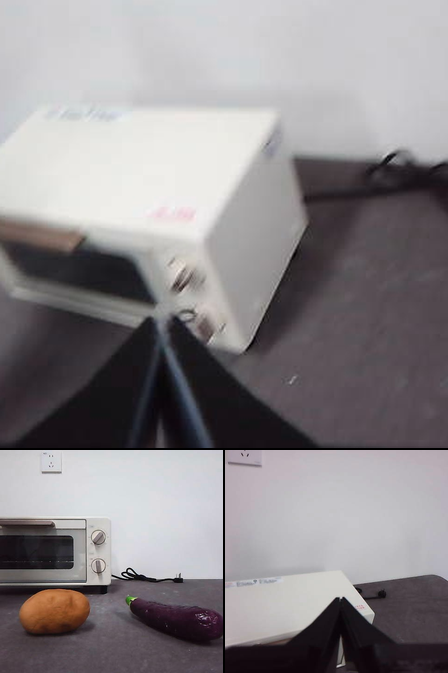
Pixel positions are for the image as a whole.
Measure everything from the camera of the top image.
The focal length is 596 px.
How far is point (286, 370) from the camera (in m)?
0.642
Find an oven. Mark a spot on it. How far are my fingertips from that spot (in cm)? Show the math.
Where the fingertips would meet: pixel (164, 330), depth ~ 13.4 cm
Oven: pixel (142, 217), depth ~ 57.9 cm
Forward = object depth - fingertip depth = 57.9 - 13.4 = 44.5 cm
Right of the fingertips ~ -2.1 cm
Down from the fingertips ~ -2.3 cm
Straight-line distance = sqrt(forward**2 + right**2 + down**2) = sqrt(44.5**2 + (-2.1)**2 + (-2.3)**2) = 44.6 cm
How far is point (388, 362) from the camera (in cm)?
61.4
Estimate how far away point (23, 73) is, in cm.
106.6
